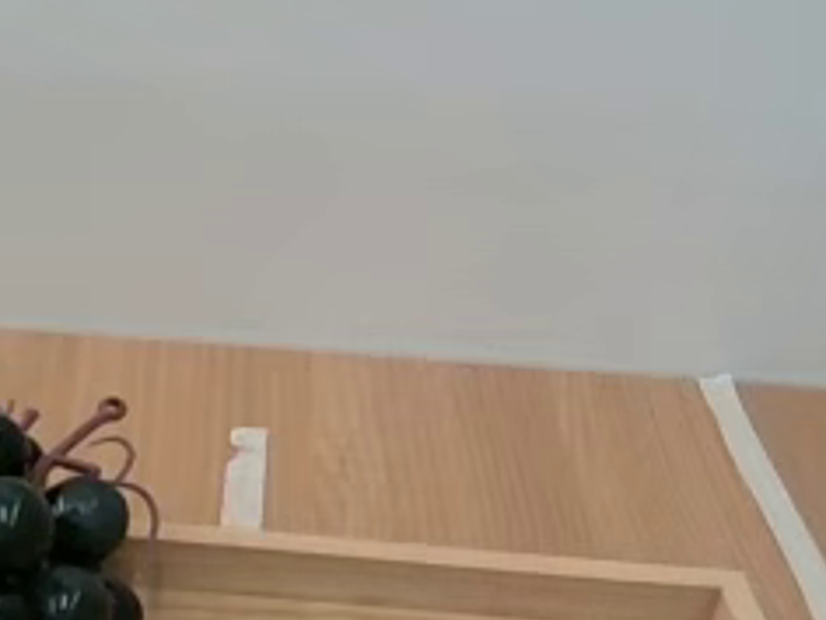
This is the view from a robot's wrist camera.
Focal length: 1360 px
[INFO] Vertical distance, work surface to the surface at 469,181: 6.6 cm
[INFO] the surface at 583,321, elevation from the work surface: 1.9 cm
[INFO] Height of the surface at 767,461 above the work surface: 0.0 cm
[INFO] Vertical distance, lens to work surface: 22.5 cm
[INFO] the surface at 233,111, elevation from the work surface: 8.4 cm
